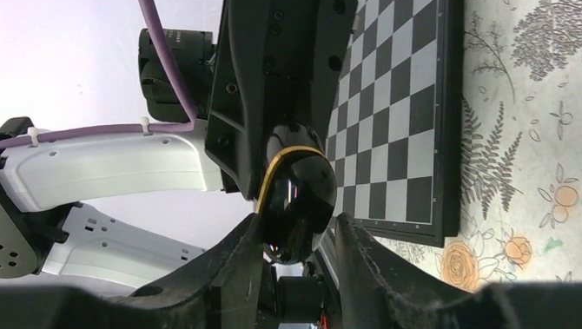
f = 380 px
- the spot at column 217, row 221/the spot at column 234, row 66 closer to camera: The spot at column 234, row 66
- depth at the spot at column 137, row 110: 26.7 in
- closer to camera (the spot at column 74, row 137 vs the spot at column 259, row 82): The spot at column 259, row 82
